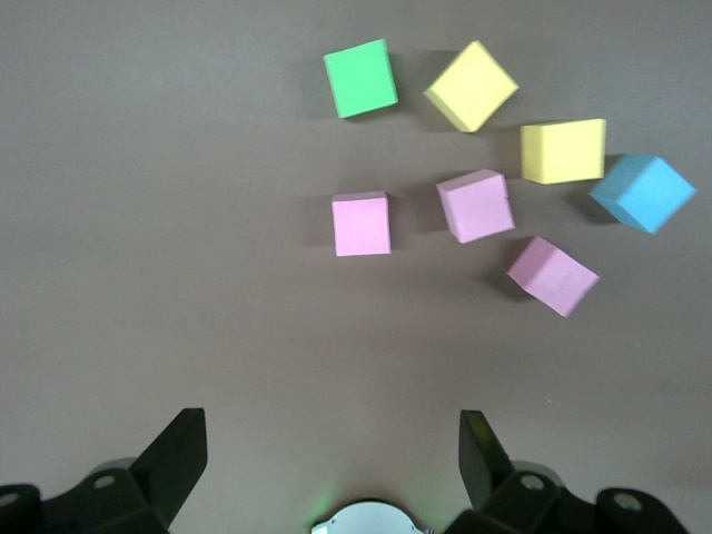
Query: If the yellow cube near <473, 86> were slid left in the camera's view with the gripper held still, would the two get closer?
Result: yes
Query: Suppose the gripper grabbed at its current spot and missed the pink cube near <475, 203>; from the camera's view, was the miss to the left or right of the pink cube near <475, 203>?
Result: left
